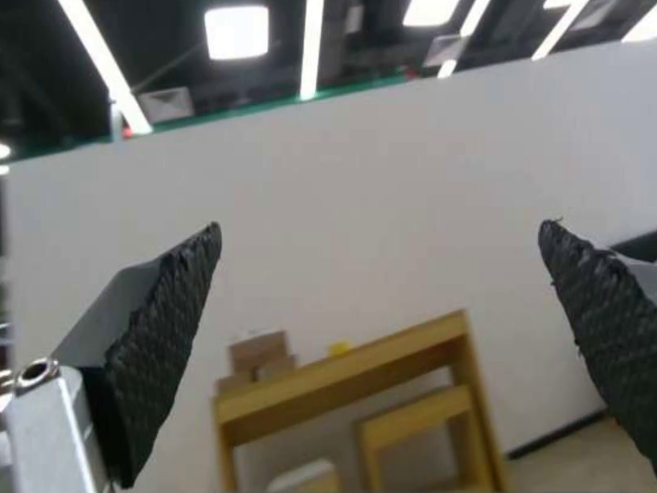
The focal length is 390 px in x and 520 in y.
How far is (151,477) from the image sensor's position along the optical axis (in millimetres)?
2226

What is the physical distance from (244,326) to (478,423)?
1.455 meters

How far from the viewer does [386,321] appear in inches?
102.57

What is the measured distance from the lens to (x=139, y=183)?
2.734 metres

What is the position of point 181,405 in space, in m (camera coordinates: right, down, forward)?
(-0.850, 0.695, 2.333)

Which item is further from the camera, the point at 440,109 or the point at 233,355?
the point at 440,109

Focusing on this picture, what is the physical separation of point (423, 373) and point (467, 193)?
42.94 inches

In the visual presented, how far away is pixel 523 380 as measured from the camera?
2585 millimetres

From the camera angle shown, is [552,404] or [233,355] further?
[552,404]

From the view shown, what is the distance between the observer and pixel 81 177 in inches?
96.52

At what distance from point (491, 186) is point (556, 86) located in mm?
954

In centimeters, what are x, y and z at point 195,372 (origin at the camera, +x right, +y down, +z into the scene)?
(-79.3, 56.9, 241.0)

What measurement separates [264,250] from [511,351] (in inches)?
69.32

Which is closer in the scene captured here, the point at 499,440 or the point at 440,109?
the point at 499,440

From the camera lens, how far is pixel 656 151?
121.32 inches

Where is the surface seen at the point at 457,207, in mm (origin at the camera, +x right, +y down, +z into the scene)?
(954, -220, 2825)

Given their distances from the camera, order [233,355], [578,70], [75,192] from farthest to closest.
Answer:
[578,70] → [75,192] → [233,355]

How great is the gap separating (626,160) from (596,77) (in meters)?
0.589

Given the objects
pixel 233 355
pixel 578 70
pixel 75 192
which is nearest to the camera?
pixel 233 355

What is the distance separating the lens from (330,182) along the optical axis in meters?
2.795

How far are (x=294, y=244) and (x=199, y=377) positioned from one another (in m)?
0.859

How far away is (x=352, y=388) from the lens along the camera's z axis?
2.348 meters

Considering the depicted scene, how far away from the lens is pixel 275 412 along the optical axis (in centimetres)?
225.3
